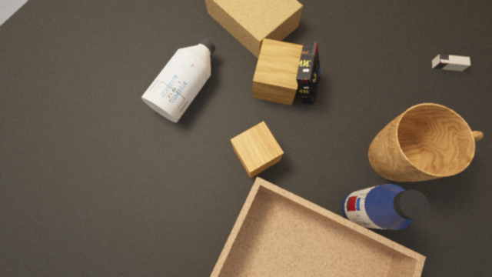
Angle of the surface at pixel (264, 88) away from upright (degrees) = 0
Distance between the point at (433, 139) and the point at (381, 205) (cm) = 18
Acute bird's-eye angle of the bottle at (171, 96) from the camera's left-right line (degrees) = 59
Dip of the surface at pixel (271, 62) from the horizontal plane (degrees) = 0
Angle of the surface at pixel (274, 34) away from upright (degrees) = 1
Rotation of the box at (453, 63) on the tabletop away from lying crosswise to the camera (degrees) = 8
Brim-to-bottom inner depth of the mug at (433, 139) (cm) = 10
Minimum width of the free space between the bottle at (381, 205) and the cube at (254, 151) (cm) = 12
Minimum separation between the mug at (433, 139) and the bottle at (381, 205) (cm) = 3
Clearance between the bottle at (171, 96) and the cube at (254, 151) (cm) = 10
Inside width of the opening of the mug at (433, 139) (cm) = 9
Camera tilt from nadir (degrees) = 17
